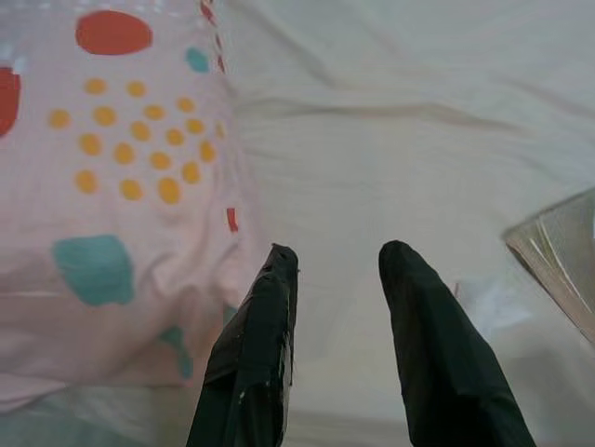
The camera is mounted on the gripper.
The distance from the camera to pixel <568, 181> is 0.411m.
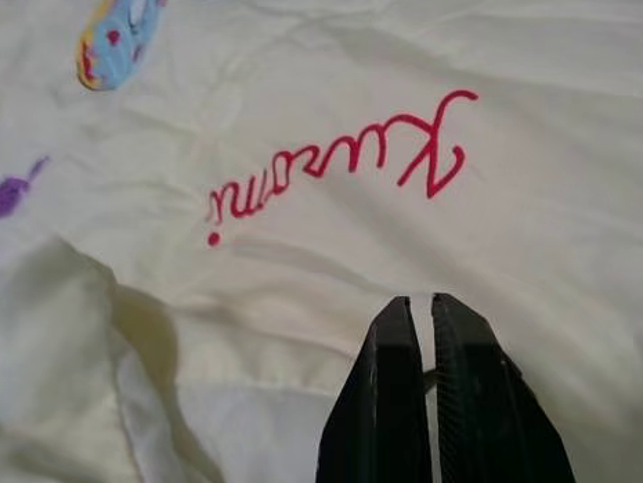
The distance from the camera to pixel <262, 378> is 0.186m.
